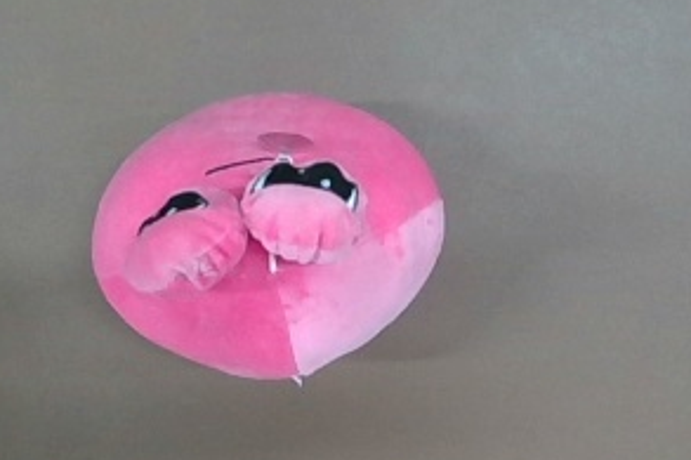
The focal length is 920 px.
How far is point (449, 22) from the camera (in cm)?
55.3
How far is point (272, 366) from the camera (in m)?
0.45
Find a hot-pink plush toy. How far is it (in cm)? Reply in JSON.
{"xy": [267, 232], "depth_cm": 39.5}
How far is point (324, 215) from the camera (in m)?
0.39
